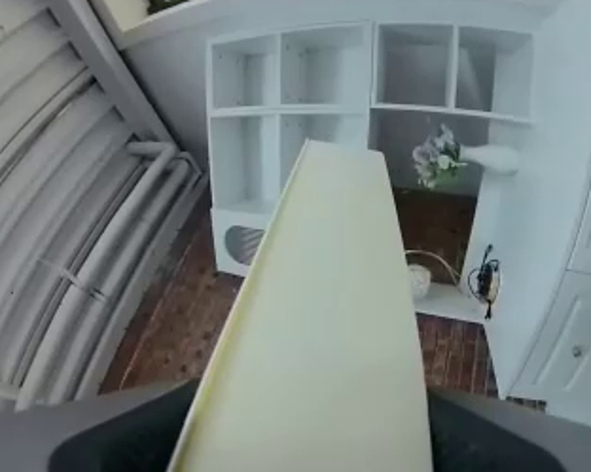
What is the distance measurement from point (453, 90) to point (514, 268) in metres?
0.56

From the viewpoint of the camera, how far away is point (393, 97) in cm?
117.1

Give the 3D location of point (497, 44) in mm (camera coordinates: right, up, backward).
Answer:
(660, 641, -723)

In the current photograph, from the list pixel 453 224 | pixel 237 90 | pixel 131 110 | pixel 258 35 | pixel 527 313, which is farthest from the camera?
pixel 131 110

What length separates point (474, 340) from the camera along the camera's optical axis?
105.8 cm

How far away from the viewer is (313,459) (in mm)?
59

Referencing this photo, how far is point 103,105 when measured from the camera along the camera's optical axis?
153.8 cm

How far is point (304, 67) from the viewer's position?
1.08m

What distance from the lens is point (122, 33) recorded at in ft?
4.11

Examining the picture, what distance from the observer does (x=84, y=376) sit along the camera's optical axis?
4.115ft

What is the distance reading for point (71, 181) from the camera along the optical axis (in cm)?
144.6

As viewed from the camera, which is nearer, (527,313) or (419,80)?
(527,313)

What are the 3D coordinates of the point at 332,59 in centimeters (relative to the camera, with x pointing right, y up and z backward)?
(14.5, 71.4, -105.0)

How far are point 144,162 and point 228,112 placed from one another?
3.924ft

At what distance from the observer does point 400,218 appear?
149.4 cm

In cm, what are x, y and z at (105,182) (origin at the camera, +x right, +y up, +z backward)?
(-125.0, 35.3, -167.9)

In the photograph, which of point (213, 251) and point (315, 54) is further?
point (213, 251)

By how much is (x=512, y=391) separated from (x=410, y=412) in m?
0.80

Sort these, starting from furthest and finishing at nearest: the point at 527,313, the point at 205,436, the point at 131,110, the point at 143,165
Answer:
the point at 143,165 > the point at 131,110 > the point at 527,313 > the point at 205,436

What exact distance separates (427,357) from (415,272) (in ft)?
1.39

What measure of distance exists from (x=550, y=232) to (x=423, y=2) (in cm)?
87.5

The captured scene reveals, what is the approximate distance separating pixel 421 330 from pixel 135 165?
2044mm
